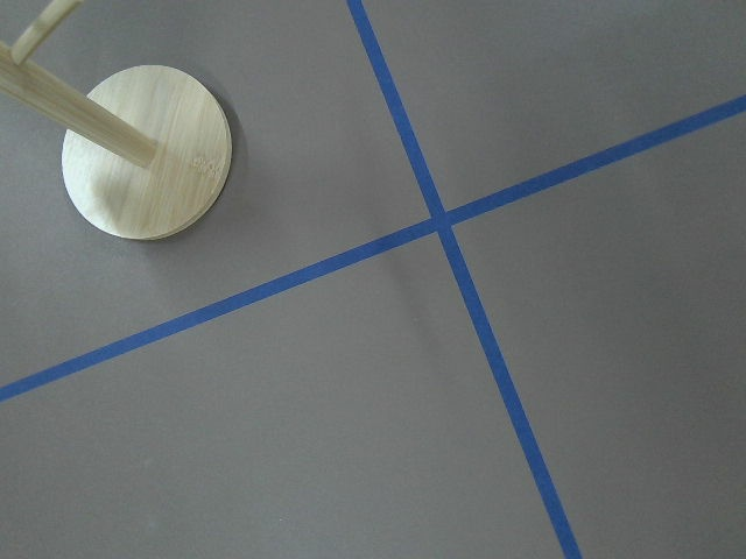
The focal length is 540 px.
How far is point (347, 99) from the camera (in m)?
0.392
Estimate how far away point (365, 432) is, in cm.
37.1
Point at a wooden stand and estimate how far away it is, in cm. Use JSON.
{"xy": [146, 148], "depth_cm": 38.6}
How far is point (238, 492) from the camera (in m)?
0.380
